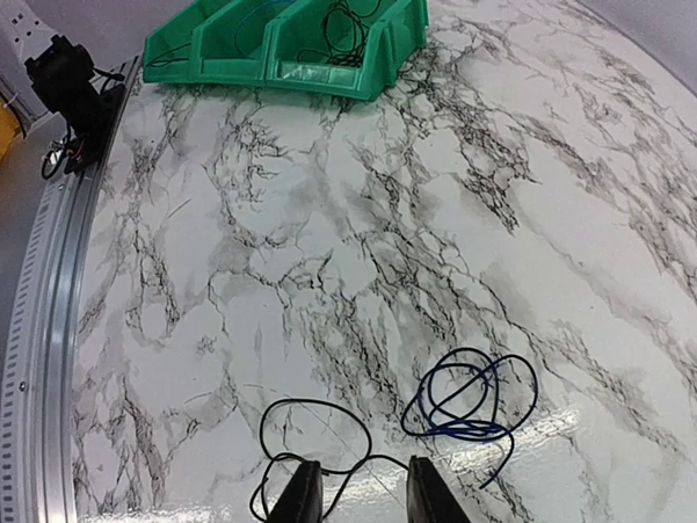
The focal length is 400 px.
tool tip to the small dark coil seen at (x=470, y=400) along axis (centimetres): 11
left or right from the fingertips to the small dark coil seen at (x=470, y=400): right
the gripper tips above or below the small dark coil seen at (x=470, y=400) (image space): below
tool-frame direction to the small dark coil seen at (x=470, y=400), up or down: down
